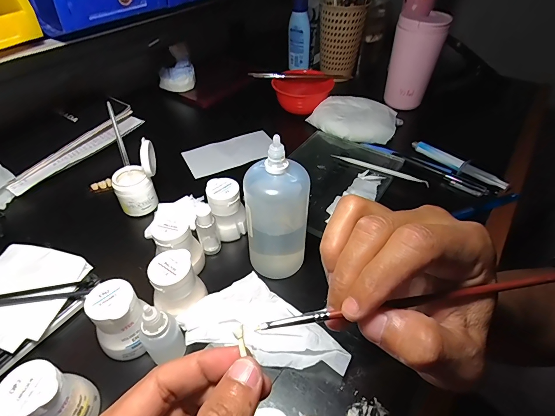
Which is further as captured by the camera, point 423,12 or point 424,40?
point 423,12

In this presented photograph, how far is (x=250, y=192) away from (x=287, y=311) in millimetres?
124

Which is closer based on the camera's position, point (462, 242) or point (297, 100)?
point (462, 242)

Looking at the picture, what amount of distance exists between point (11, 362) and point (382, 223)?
0.327 meters

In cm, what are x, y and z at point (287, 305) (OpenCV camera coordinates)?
(1.0, 9.6, 32.2)

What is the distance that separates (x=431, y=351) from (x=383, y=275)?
0.115ft

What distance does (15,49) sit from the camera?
0.340 m

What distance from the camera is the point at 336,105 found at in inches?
21.85

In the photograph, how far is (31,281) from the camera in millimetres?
320

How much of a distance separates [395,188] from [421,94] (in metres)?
0.219

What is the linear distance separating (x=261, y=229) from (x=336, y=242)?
0.438ft

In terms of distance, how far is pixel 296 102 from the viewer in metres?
0.579

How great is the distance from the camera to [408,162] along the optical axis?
1.607 ft

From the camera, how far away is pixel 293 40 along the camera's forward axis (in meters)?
0.692

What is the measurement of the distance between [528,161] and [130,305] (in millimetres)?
1246

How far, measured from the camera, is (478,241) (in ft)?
0.519

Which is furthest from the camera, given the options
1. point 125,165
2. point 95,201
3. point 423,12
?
point 423,12

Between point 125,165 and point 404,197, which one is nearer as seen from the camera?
point 125,165

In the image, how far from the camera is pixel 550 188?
112.1cm

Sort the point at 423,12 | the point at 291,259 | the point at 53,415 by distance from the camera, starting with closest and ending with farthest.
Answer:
the point at 53,415
the point at 291,259
the point at 423,12

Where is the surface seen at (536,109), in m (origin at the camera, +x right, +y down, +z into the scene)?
(0.642, -0.245, 0.818)

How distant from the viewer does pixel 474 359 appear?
148mm

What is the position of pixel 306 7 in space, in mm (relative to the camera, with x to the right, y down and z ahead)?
(56, -391, 641)
